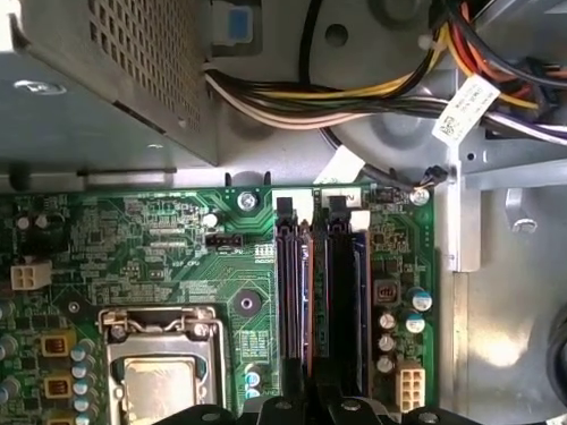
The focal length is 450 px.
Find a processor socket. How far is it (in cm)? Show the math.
Position in the image: (164, 351)
Edges: (106, 374), (224, 361)
Size in pixels = √((224 - 106)² + (374 - 361)²) = 119 px
Real size ≈ 5.0 cm
Distance from the camera = focal length × real size / size in pixels = 450 × 5.0 / 119 = 18.9 cm
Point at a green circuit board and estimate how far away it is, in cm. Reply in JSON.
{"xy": [121, 249], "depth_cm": 19.1}
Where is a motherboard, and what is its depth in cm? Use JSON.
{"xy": [76, 316], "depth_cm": 19.4}
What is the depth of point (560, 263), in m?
0.207
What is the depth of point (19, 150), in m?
0.125
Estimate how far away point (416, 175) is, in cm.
19.7
